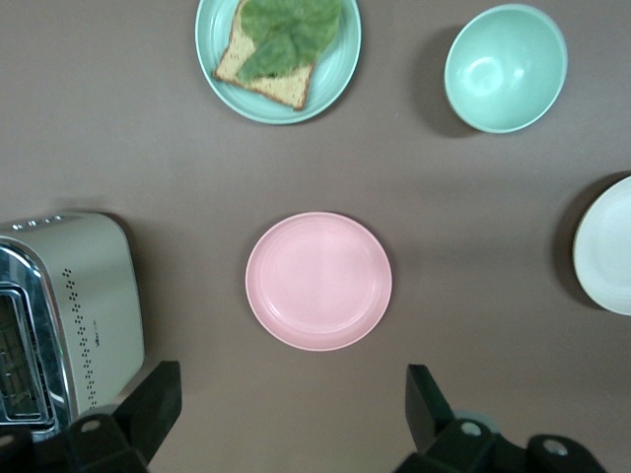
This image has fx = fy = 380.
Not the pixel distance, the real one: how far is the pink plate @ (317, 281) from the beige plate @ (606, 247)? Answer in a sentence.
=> The pink plate @ (317, 281) and the beige plate @ (606, 247) are 386 millimeters apart.
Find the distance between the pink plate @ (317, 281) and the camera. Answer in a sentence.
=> Measured from the camera, the pink plate @ (317, 281) is 540 millimeters away.
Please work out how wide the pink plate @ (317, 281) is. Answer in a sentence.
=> The breadth of the pink plate @ (317, 281) is about 202 millimeters.
